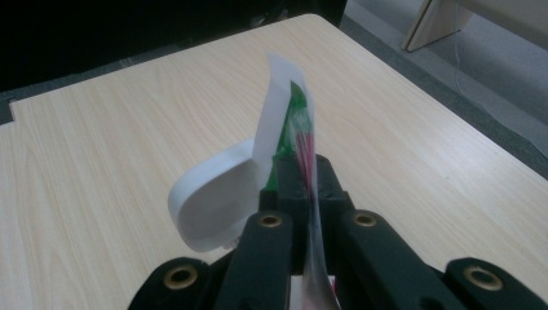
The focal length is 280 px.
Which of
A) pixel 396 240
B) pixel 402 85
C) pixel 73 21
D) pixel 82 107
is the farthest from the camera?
pixel 73 21

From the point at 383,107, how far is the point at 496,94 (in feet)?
4.70

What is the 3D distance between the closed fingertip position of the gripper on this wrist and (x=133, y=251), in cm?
23.9

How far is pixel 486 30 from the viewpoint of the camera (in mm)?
1796

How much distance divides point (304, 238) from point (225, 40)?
47.9 cm

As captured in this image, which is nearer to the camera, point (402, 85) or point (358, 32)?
point (402, 85)

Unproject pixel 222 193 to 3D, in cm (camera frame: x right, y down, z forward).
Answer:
(-2.6, 1.9, 14.3)

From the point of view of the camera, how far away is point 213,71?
0.44m

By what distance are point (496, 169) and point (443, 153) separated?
2.73 inches

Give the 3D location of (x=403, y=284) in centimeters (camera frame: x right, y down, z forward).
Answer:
(2.3, 2.3, 4.9)

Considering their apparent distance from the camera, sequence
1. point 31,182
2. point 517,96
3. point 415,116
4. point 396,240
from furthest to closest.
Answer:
point 517,96 > point 415,116 > point 31,182 > point 396,240

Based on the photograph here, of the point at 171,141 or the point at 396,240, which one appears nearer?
the point at 396,240

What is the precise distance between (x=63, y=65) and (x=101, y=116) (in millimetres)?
285

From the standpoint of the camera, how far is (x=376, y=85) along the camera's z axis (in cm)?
45.2

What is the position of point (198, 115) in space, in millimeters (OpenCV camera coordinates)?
(-103, -54, 386)

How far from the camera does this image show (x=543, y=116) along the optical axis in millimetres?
1362

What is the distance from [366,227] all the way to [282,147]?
0.06 m

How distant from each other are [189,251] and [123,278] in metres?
0.06

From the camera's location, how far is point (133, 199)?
30.9cm

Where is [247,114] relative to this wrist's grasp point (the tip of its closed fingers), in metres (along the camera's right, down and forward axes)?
(-0.045, -0.064, 0.283)

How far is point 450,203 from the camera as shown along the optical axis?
0.34 m

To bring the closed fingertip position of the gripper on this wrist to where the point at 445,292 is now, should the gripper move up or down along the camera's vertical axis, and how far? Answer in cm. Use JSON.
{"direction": "down", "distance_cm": 1.7}

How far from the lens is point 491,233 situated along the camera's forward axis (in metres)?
0.32

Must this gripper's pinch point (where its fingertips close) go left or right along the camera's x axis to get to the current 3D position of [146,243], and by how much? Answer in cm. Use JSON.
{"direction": "left", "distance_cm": 13.7}

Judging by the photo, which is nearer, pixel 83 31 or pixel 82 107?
pixel 82 107

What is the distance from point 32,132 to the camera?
35.2 cm

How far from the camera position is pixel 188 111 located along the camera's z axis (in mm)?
389
